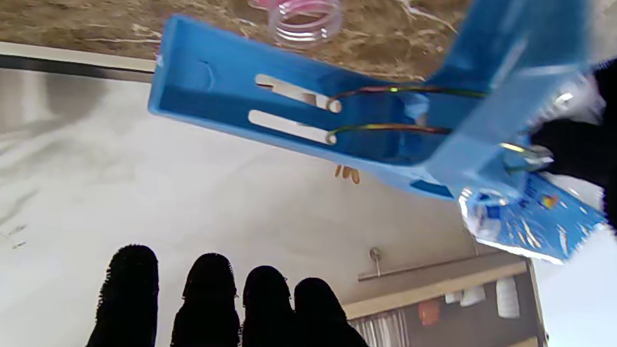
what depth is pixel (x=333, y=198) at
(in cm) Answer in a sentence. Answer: Pixel (x=333, y=198) sits 77.9 centimetres from the camera.
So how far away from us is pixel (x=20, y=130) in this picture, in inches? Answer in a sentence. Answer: The distance between the lens and pixel (x=20, y=130) is 20.4 inches.
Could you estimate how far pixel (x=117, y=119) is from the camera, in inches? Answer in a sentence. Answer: Measured from the camera, pixel (x=117, y=119) is 23.4 inches away.
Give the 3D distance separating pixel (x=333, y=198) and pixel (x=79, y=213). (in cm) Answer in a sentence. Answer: In the real scene, pixel (x=333, y=198) and pixel (x=79, y=213) are separated by 45.1 centimetres, point to point.
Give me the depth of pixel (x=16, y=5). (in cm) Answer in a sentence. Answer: The camera sees pixel (x=16, y=5) at a depth of 38.9 centimetres.
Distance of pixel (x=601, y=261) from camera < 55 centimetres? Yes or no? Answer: no
